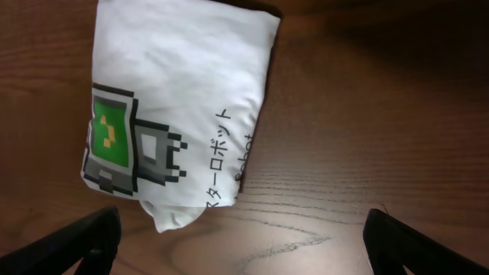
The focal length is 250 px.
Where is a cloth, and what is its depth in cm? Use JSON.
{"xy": [182, 49], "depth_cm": 21.6}
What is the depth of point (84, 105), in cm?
32.2
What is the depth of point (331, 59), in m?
0.212
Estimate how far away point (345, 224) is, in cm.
22.3
